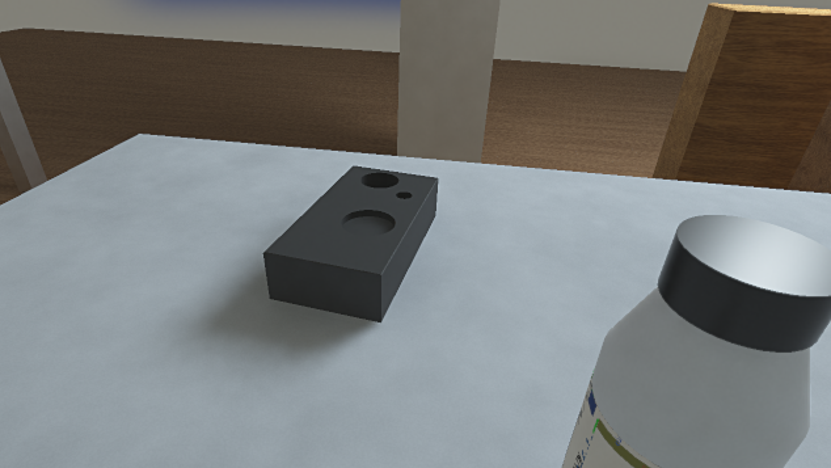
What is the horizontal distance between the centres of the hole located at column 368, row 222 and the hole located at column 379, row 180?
around 58 millimeters
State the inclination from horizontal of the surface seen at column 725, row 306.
around 90°
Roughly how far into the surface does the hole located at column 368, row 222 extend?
around 4 millimeters
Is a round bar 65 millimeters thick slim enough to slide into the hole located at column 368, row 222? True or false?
false
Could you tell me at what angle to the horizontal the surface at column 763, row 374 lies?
around 69°
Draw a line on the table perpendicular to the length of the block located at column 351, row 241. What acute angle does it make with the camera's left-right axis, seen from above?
around 14°
